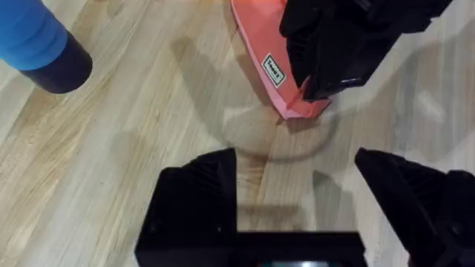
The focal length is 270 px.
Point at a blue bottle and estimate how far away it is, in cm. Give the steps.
Location: (41, 50)
Opposite edges: (13, 67), (61, 24)
Size in pixels = sqrt((61 - 13)^2 + (67 - 24)^2) = 64 px
Physical size: about 6.9 cm
Depth = focal length * physical size / size in pixels = 270 * 6.9 / 64 = 29.1 cm
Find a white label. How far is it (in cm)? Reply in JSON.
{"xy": [276, 75], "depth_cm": 31.0}
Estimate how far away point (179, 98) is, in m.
0.349
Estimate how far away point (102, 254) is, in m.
0.292
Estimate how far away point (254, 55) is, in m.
0.338
